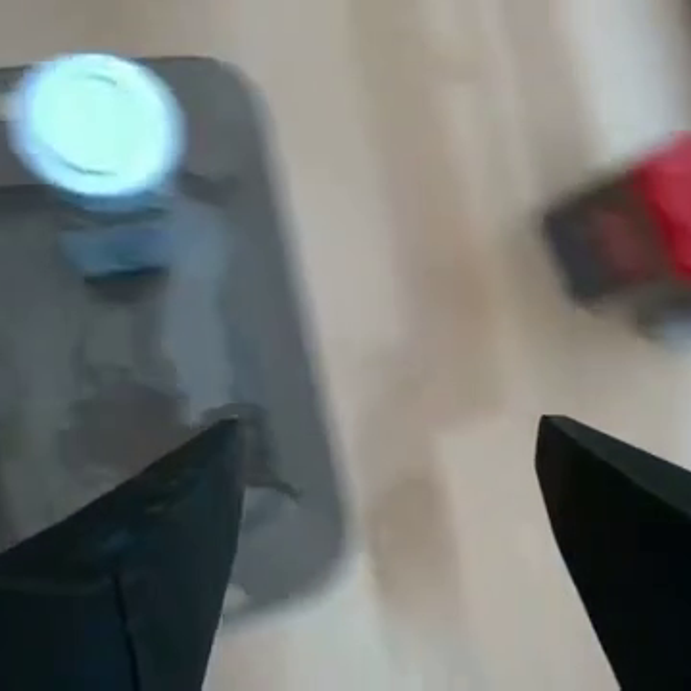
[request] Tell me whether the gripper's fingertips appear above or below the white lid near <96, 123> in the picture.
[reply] Below.
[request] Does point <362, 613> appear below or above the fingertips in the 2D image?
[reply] Below.
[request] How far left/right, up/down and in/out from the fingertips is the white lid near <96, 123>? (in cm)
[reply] Left 7.7 centimetres, up 5.2 centimetres, forward 9.5 centimetres.
